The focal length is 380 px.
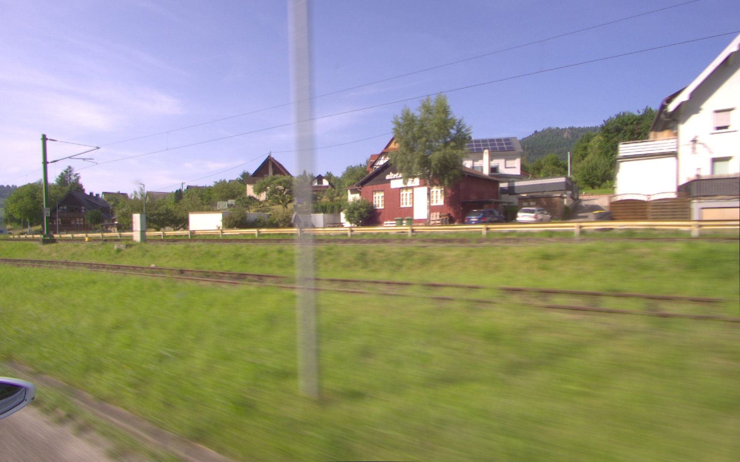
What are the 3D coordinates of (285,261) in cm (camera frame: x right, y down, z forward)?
(-314, 84, 1396)

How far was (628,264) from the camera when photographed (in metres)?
8.63

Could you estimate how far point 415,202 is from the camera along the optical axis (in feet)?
125

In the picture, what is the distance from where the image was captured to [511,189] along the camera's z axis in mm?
42441

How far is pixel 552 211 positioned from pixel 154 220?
4790 centimetres

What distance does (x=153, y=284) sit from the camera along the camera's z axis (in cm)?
896

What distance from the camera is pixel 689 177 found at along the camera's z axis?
2215cm

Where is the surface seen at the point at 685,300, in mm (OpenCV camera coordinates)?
(4860, 926, 5834)

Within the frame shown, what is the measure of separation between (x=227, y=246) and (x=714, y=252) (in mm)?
16323

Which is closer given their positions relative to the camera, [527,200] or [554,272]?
[554,272]

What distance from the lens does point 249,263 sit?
14234 mm

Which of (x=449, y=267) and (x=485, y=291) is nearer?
(x=485, y=291)

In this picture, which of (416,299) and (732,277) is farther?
(732,277)

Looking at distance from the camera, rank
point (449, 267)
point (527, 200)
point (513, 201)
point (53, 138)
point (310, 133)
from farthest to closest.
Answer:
point (513, 201) → point (527, 200) → point (53, 138) → point (449, 267) → point (310, 133)

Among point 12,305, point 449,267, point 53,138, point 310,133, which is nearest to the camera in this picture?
point 310,133

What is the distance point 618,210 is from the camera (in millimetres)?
21362

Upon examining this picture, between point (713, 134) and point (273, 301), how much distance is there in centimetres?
2697

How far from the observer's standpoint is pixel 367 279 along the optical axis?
32.9 feet

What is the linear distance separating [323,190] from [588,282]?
6774 centimetres

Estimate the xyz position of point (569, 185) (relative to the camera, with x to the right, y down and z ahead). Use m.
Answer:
(21.70, -5.52, 41.23)

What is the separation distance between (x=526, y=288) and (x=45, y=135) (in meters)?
34.7

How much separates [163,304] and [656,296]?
809 centimetres

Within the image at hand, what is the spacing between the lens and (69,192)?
7941 centimetres
